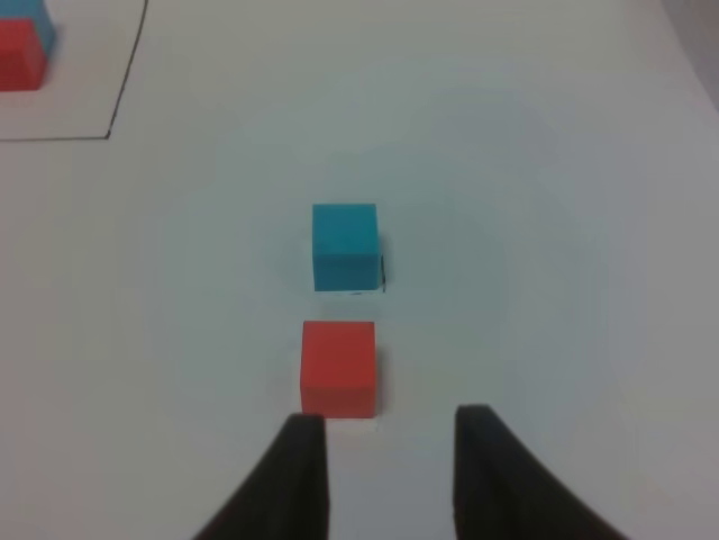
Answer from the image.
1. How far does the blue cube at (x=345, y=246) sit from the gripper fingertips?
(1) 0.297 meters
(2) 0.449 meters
1
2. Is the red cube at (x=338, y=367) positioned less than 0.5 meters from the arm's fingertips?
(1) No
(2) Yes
2
